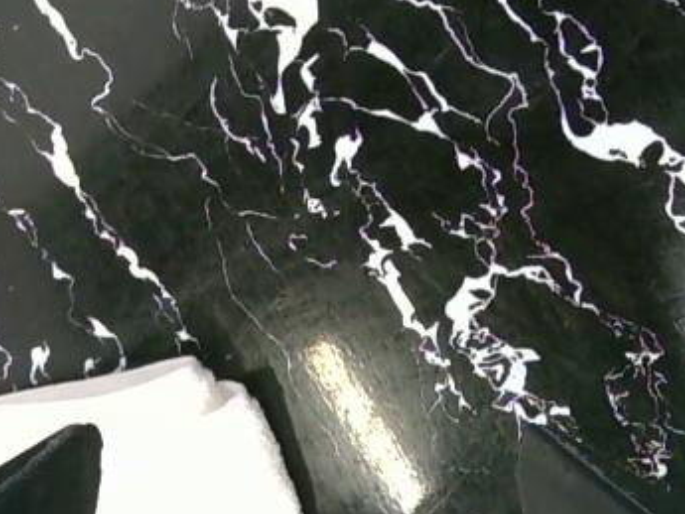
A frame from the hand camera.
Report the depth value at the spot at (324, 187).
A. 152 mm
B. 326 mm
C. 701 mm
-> B
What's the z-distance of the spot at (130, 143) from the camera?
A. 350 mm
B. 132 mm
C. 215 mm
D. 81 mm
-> A
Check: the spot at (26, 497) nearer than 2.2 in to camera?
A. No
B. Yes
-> A
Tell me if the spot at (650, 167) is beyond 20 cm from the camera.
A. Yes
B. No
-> A
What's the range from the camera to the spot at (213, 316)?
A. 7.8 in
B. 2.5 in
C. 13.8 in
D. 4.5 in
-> C
